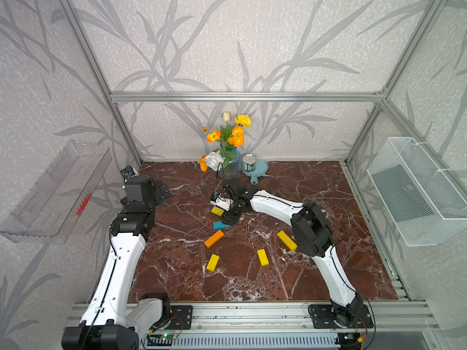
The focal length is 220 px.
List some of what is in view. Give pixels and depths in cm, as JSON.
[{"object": "orange block", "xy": [212, 240], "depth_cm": 93.1}, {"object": "aluminium front rail", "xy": [400, 317], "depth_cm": 76.8}, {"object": "metal tin can", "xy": [249, 159], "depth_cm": 116.2}]
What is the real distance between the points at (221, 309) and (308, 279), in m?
0.35
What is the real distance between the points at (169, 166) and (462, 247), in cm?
121.9
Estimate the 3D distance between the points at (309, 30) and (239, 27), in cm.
25.3
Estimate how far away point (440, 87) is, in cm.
72.5
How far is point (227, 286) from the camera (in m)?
0.82
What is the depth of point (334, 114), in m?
1.07
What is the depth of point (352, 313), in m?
0.64
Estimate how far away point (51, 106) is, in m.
0.69
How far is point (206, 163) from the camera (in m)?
0.88
